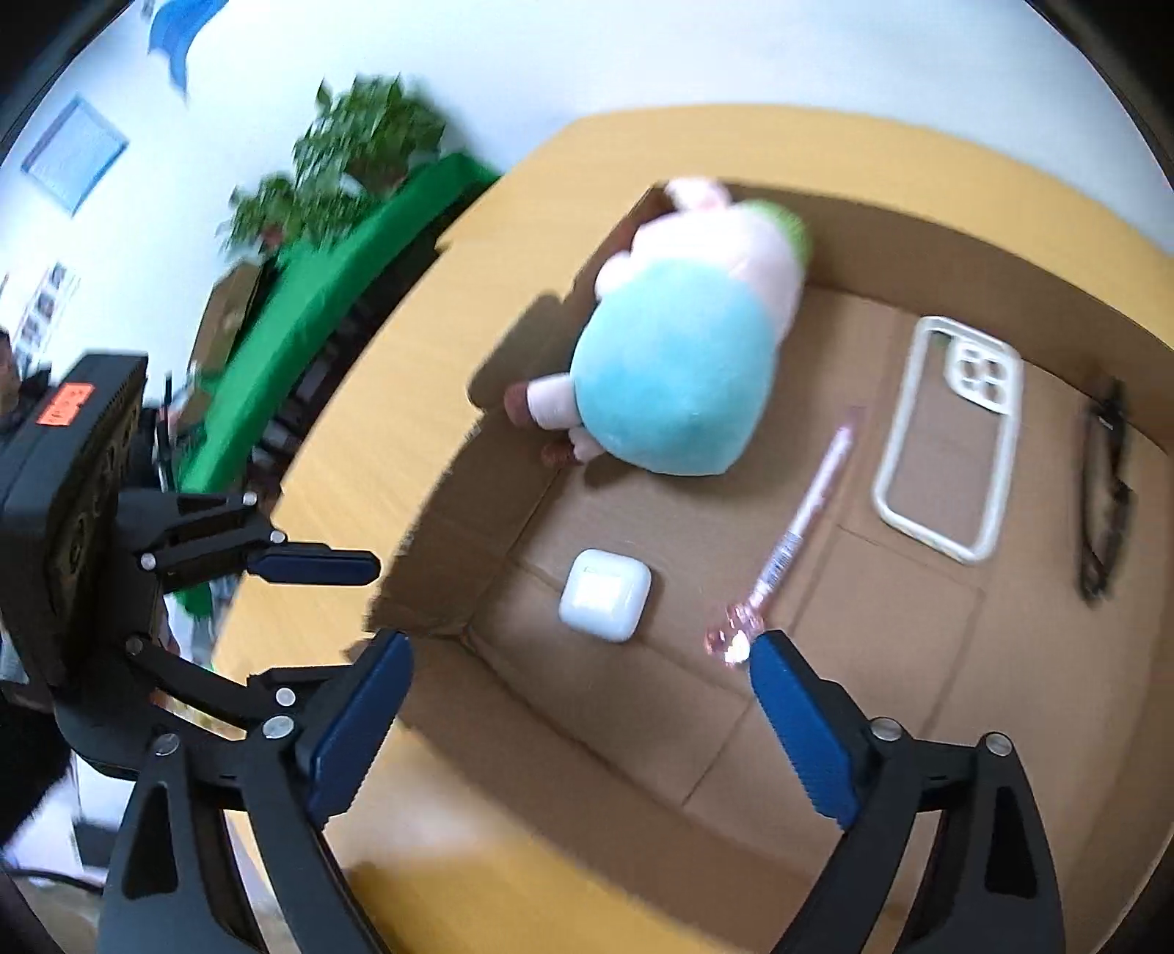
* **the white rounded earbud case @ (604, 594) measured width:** 0.047 m.
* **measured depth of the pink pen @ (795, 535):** 0.228 m.
